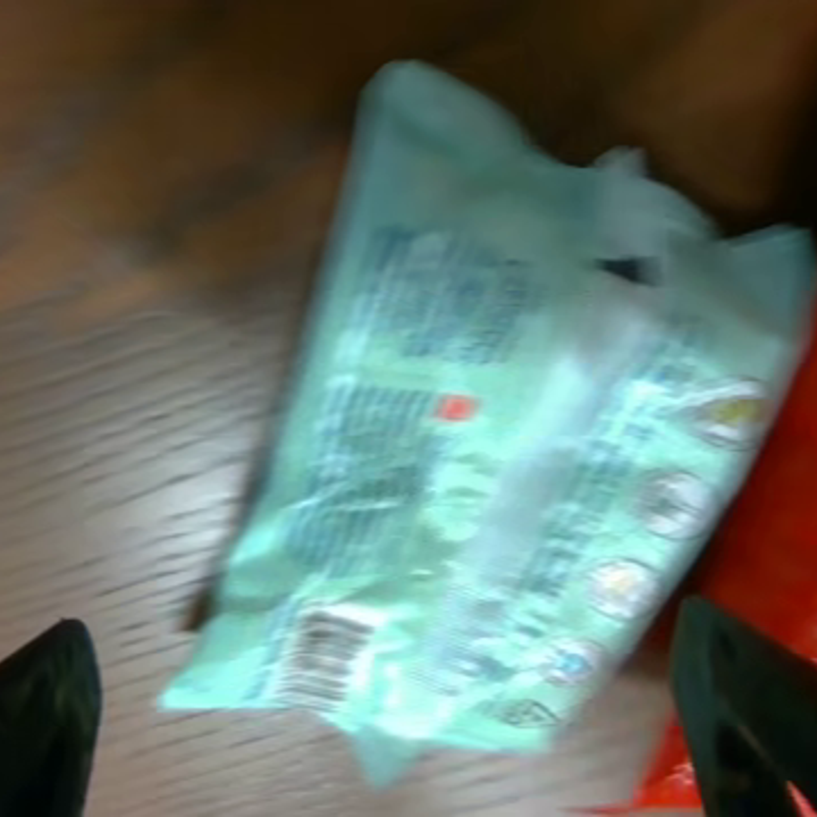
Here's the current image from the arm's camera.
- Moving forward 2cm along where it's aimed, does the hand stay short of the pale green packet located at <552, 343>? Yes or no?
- yes
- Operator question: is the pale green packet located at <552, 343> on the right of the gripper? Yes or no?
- yes
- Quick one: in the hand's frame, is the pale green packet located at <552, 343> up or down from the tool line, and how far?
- 3.1cm up
